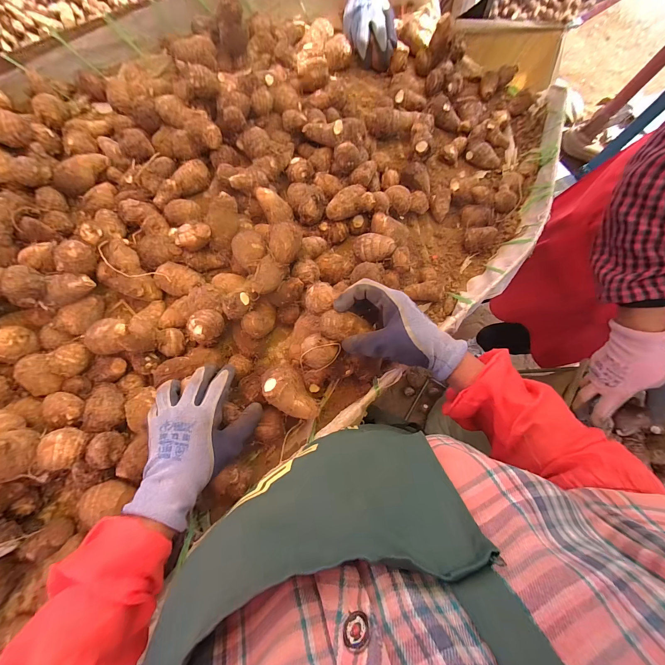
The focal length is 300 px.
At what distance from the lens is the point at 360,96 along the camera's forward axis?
0.635 meters

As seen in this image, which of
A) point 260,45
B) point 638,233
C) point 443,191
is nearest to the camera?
point 638,233

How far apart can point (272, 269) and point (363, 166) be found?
0.819ft

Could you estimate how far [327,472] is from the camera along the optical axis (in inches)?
9.53

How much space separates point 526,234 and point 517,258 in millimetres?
68

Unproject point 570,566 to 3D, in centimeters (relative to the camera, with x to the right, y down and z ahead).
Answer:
(12.4, 12.2, 15.4)

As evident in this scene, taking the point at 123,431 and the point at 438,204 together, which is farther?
the point at 438,204

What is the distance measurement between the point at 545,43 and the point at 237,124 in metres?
0.939

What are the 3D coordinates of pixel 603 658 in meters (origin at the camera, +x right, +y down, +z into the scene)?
(0.116, 0.140, 0.127)

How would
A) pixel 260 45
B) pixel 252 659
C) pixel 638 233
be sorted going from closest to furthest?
pixel 252 659, pixel 638 233, pixel 260 45

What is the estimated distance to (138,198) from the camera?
48.8 centimetres

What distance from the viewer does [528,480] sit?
200 mm

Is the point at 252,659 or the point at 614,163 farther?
the point at 614,163

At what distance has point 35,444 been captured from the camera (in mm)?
334

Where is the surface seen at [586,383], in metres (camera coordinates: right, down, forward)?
(0.425, 0.085, 0.495)

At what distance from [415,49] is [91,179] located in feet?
2.374

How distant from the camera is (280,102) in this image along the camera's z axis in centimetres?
51.6

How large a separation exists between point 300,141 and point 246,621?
646 millimetres

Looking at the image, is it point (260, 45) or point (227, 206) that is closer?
point (227, 206)

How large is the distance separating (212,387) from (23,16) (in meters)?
2.146

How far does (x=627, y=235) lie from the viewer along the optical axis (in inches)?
15.67

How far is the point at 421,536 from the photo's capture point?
171 millimetres

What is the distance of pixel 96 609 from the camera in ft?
0.771
